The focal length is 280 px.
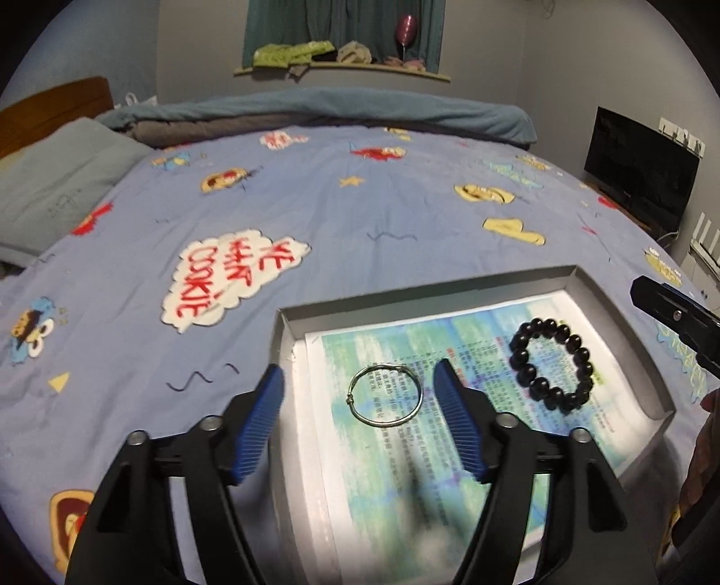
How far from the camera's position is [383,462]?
0.14 meters

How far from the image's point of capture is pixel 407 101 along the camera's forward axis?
0.85 meters

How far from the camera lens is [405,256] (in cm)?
28.3

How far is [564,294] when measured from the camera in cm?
23.9

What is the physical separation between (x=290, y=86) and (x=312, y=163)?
1.64 meters

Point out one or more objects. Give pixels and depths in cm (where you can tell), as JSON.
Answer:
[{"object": "paper", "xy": [450, 342], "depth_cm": 20.4}, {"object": "ring", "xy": [385, 396]}, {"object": "bed", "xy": [360, 216], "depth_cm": 34.6}, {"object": "tray", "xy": [504, 279], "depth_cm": 21.5}]

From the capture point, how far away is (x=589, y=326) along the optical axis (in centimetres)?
20.8

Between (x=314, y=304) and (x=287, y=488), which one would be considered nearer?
(x=287, y=488)

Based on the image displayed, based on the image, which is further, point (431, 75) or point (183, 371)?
point (431, 75)

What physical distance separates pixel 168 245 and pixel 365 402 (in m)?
0.31

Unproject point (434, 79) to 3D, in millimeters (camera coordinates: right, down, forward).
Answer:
(575, -1684, 1601)

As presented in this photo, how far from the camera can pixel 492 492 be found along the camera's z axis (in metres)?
0.05

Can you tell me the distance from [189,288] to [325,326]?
0.15 meters

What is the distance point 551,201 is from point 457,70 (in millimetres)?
1955

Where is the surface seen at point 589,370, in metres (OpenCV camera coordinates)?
(0.190, 0.060, 0.165)

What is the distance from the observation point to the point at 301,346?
20.0 centimetres

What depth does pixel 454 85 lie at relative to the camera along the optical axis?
1.64m

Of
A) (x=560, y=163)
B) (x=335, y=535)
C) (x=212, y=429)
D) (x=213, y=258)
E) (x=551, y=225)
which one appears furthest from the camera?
(x=560, y=163)
